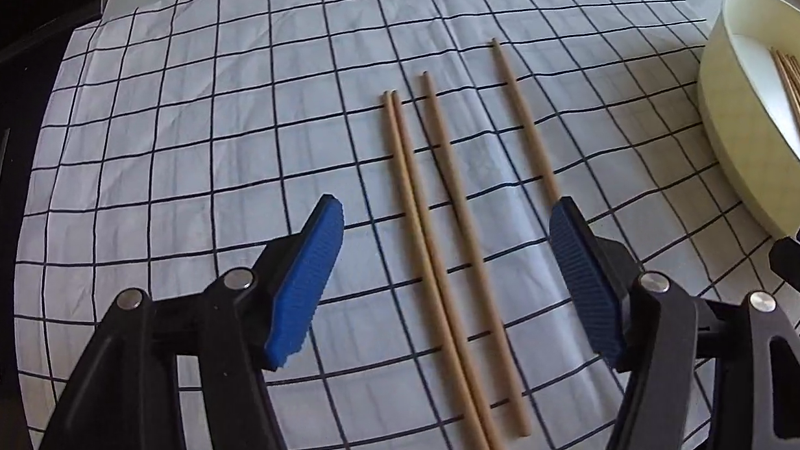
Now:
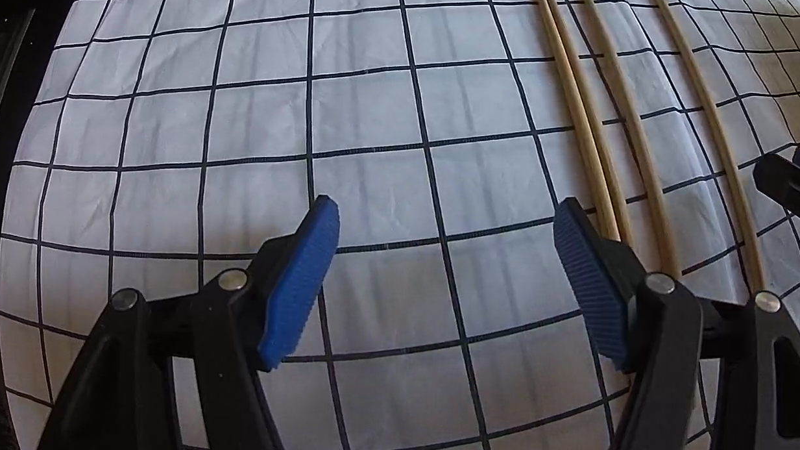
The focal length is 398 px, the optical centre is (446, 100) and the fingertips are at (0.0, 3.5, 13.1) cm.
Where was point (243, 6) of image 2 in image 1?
[164, 134]
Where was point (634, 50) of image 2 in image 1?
[471, 135]
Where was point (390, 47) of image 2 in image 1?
[266, 162]
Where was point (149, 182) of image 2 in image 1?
[114, 273]
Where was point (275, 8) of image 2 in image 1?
[186, 134]
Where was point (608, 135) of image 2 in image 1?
[435, 217]
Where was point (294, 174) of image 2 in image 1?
[206, 264]
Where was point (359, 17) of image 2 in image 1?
[244, 139]
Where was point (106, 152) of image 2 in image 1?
[83, 253]
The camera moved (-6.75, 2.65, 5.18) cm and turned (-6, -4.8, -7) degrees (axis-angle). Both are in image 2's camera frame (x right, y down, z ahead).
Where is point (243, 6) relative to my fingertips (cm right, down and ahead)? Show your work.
Same point in image 1: (164, 134)
Lens distortion: too large to triangulate
Depth: about 18.8 cm
Right of the camera: about -10.8 cm
Down from the camera: about -5.0 cm
Offset = (right, down, depth) - fingertips = (-10.8, -5.0, 18.8) - (0.0, 3.5, 13.1) = (-10.8, -8.5, 5.7) cm
Would the fingertips close on that exact spot? no
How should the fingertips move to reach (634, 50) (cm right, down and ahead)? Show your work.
Same point in image 1: (471, 135)
Lens distortion: too large to triangulate
Depth: about 20.1 cm
Right of the camera: about 10.4 cm
Down from the camera: about -2.8 cm
Offset = (right, down, depth) - fingertips = (10.4, -2.8, 20.1) - (0.0, 3.5, 13.1) = (10.4, -6.3, 7.0) cm
Would the fingertips close on that exact spot? no
